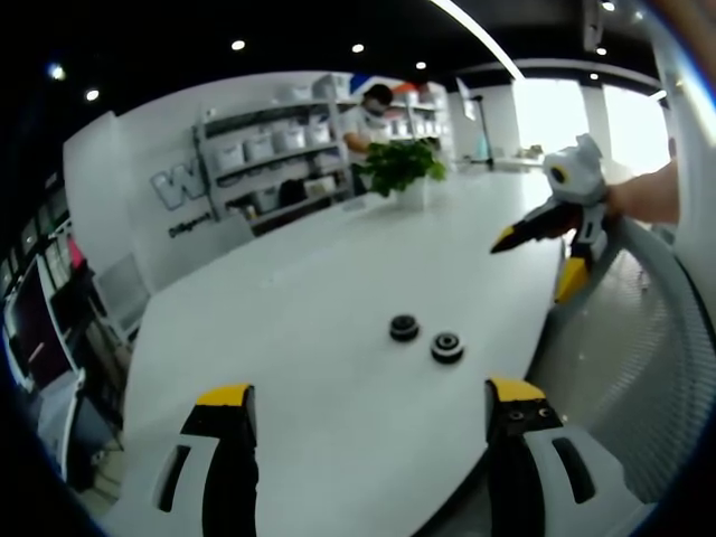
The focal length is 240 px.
The distance between the camera and pixel 523,196 comes out to 33.8in.
Given pixel 267,85 and pixel 465,140, the farther one from the lens is pixel 465,140.
From the lens, pixel 449,206 is about 34.7in away.
Along the camera's viewing axis, pixel 366,293 is 18.0in out.
Pixel 514,309 appears at a camera distance of 12.5in.
Pixel 404,149 sits 32.5in from the camera.
